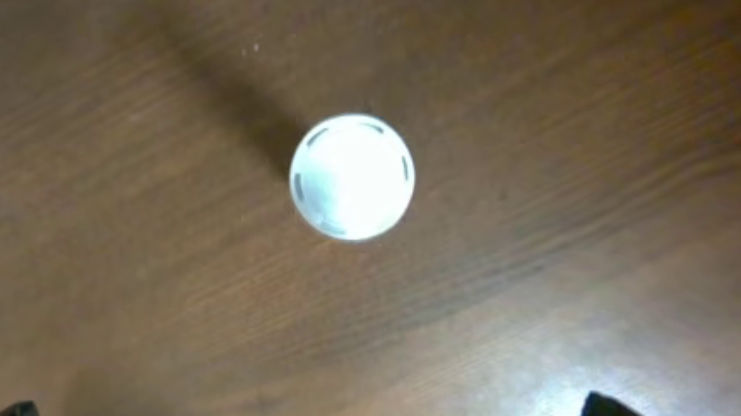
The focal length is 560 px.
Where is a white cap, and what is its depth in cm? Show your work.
Position in the image: (351, 173)
Edge pixels: (351, 115), (351, 240)
Size in pixels = 240 - 115 = 125 px
Physical size ≈ 3.5 cm
Distance from the camera = focal length · physical size / size in pixels = 560 · 3.5 / 125 = 15.7 cm
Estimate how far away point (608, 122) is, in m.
0.285
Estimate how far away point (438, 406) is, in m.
0.297
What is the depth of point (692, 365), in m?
0.292
